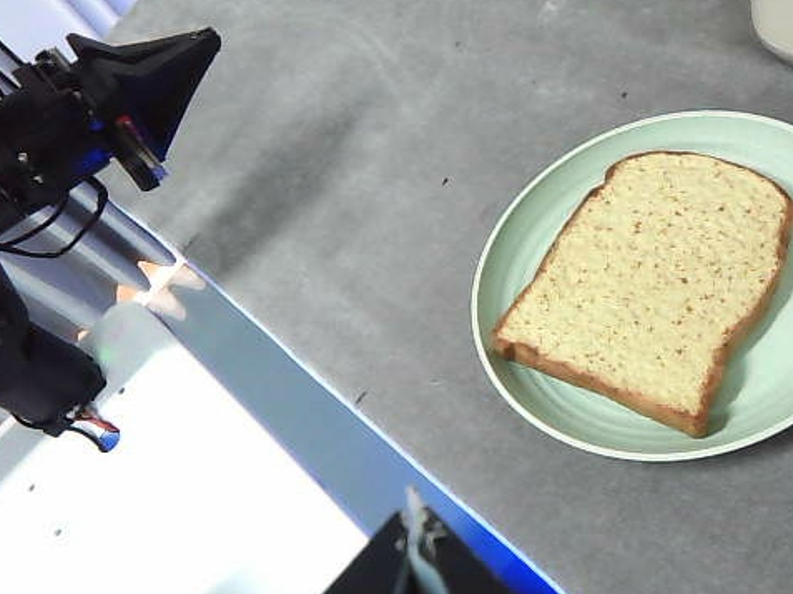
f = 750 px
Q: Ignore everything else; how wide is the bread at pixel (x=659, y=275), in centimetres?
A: 11.0 cm
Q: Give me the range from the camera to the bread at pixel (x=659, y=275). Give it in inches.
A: 14.8 in
